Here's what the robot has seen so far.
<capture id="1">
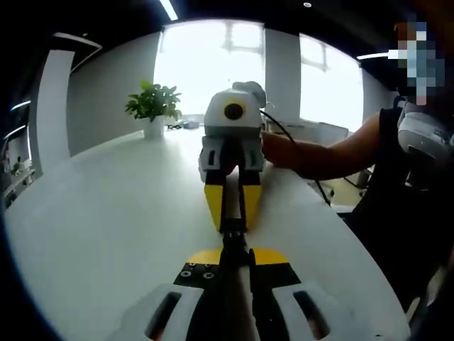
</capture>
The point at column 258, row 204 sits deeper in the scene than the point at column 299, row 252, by 8 cm.
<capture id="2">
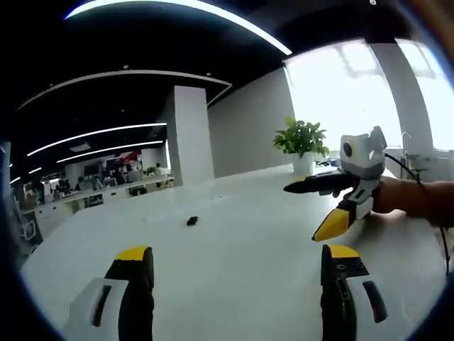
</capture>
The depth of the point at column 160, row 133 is 478 cm.
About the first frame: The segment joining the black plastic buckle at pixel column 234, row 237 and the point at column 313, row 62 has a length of 295 cm.
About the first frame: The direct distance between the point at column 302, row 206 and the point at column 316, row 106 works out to 262 cm.
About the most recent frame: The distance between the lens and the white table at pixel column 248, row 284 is 13 cm.
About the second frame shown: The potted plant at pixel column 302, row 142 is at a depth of 81 cm.
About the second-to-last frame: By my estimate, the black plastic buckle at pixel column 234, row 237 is 13 cm from the camera.
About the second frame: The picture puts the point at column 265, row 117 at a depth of 257 cm.
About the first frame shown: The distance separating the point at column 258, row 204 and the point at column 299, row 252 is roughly 9 cm.
